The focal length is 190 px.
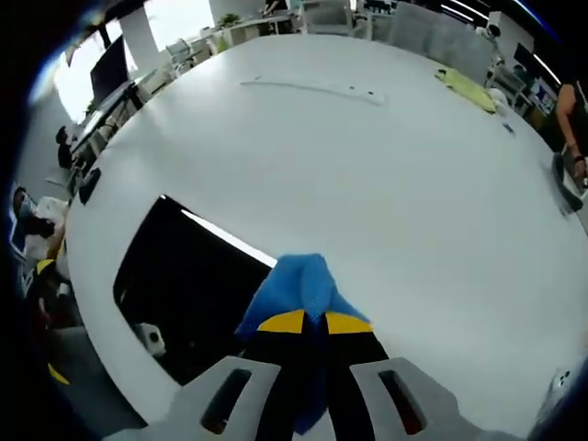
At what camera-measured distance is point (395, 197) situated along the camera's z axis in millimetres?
176

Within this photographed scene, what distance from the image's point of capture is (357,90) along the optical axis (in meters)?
0.267

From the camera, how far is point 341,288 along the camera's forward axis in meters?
0.146

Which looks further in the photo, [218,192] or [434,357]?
[218,192]

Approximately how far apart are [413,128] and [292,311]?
10.77 inches

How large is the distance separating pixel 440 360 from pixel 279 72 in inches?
20.77

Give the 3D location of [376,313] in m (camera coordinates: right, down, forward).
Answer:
(0.055, 0.070, 0.134)

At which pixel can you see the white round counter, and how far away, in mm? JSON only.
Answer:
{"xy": [386, 193], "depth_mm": 178}

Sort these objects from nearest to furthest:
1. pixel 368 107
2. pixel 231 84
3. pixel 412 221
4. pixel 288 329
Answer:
1. pixel 288 329
2. pixel 412 221
3. pixel 368 107
4. pixel 231 84

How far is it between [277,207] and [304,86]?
247 mm

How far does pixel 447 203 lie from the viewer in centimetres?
17.0

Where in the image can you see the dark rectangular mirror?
(188, 286)

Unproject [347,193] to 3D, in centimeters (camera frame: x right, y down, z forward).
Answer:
(4.0, -3.0, 18.0)

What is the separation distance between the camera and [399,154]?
199 mm

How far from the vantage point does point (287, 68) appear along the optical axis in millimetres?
329

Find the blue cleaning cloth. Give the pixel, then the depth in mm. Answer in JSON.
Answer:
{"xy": [299, 291], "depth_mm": 115}

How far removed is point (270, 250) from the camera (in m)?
0.162

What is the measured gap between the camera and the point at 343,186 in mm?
184

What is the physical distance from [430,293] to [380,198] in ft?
0.329

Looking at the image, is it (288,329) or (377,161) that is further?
(377,161)
